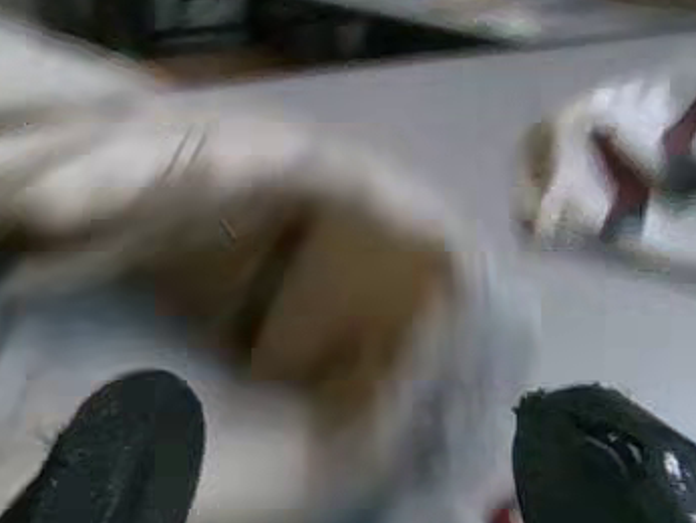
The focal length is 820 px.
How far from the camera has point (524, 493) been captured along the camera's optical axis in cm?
10.0

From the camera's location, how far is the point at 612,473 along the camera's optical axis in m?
0.076

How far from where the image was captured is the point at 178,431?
0.281 feet

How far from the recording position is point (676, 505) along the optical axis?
0.070 meters

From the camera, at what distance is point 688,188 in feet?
1.354

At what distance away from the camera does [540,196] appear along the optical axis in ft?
1.611

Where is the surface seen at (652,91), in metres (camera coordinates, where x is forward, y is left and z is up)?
(0.519, -0.182, 0.100)

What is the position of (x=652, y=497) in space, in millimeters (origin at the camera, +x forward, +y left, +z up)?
(71, -26, -20)

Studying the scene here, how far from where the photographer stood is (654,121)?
47.9 centimetres

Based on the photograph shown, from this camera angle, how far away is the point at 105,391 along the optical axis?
86 mm

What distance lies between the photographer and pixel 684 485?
0.234 feet

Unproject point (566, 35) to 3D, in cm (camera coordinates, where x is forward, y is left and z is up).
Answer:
(94.8, -23.7, 24.4)
